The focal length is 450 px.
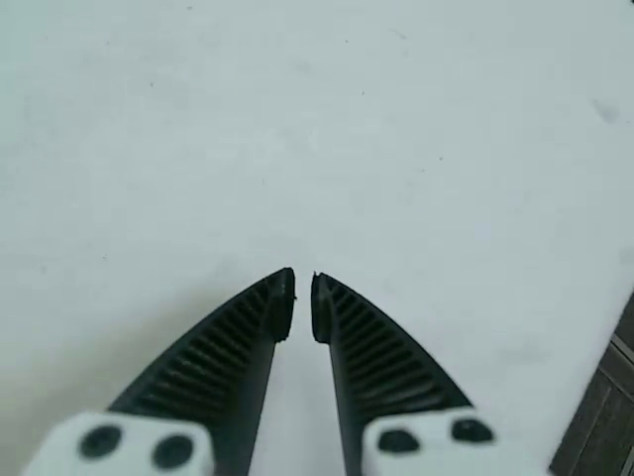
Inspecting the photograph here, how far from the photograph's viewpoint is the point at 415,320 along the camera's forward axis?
19.9cm

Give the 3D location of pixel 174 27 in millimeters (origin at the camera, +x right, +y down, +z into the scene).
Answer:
(-61, -85, 180)

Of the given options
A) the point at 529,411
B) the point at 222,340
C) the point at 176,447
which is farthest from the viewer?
the point at 529,411

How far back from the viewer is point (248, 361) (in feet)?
0.326

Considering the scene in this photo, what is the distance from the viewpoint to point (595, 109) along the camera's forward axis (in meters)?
0.259

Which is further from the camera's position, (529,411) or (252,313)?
(529,411)

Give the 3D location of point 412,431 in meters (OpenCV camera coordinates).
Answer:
(0.015, 0.033, 0.076)

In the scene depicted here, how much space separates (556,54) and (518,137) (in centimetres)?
6.5

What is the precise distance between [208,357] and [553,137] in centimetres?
22.0

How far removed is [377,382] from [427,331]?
0.370ft

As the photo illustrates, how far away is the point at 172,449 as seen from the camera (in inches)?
2.88

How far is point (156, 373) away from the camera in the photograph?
0.092 m

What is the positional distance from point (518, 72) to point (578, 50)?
5.5 centimetres

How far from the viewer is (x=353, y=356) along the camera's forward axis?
101mm

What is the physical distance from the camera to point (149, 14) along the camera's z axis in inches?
6.99

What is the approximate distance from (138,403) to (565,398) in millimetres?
208

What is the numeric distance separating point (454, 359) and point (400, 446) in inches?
5.40

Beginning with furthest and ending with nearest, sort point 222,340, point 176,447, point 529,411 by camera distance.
point 529,411 > point 222,340 > point 176,447

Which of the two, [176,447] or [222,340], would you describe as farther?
[222,340]

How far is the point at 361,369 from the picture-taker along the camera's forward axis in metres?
0.098

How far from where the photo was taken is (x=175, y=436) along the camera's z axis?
7.4 centimetres

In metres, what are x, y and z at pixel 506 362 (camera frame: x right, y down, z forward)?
(0.085, 0.059, 0.212)
